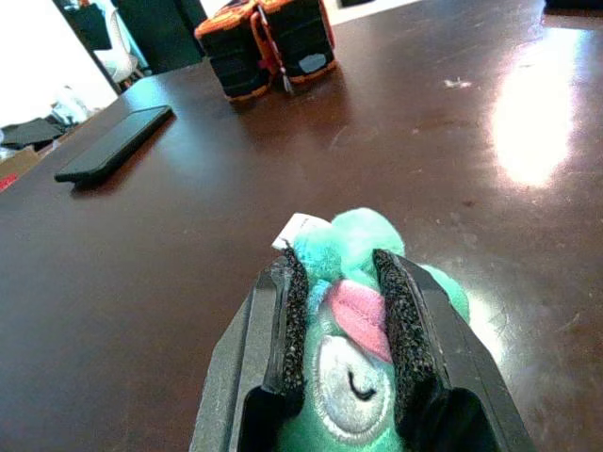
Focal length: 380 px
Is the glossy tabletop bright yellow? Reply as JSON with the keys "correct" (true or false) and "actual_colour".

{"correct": false, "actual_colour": "dark brown"}

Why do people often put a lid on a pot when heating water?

A lid traps heat and steam, so the water boils sooner.

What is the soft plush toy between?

Your gripper's two fingers

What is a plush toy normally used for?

Playing with or cuddling

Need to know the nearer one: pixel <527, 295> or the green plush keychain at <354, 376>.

the green plush keychain at <354, 376>

